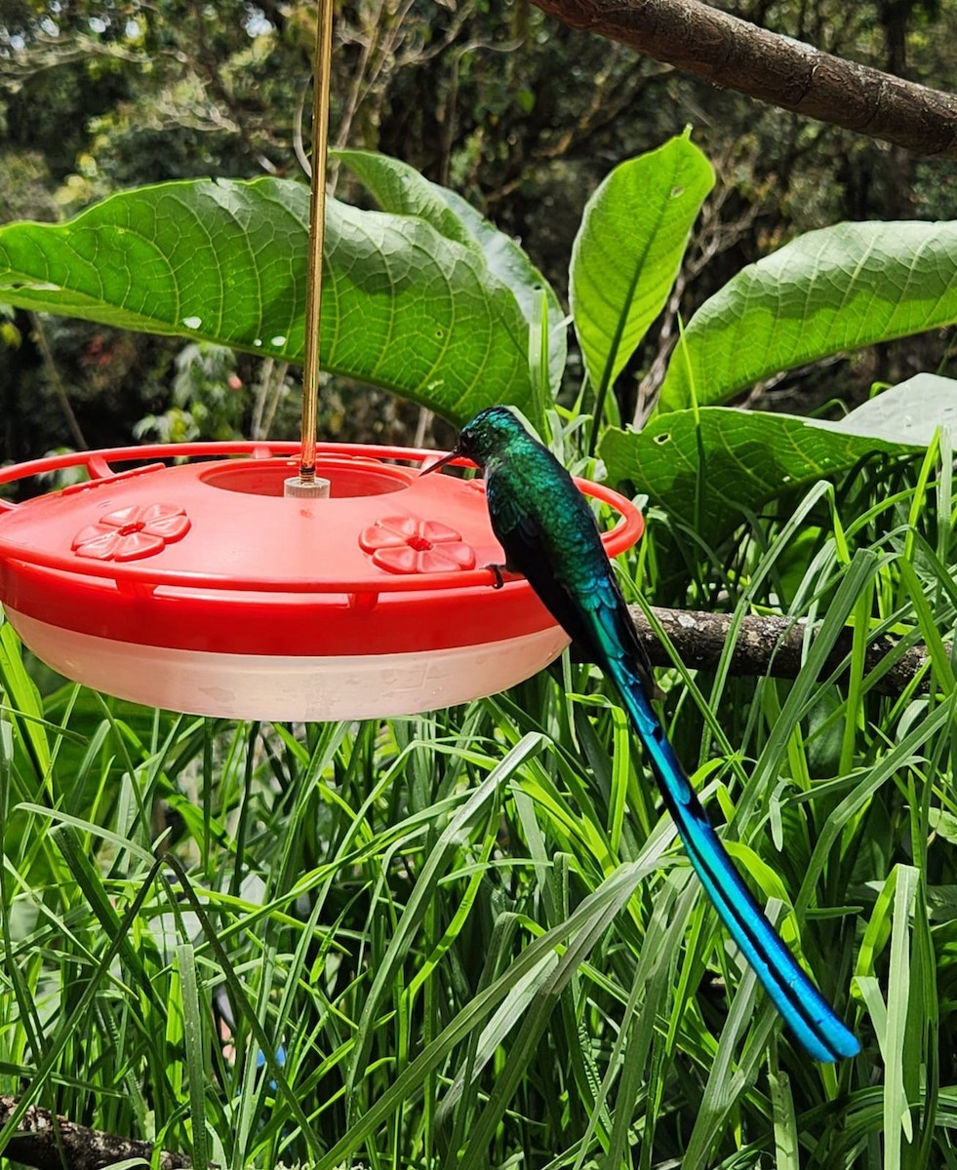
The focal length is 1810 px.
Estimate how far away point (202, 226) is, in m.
0.739
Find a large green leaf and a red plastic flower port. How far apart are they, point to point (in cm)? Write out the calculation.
Large green leaf: at (733, 460), depth: about 80.7 cm
Red plastic flower port: at (416, 545), depth: about 44.6 cm
Gap across the image: about 13.7 cm
Depth gap = 80.7 - 44.6 = 36.1 cm
Distance = sqrt(gap across the image^2 + depth gap^2) = sqrt(13.7^2 + 36.1^2) = 38.6 cm
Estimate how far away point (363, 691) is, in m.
0.452
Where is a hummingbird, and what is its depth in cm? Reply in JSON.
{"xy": [615, 644], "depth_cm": 43.3}
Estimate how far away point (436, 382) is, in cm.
85.2
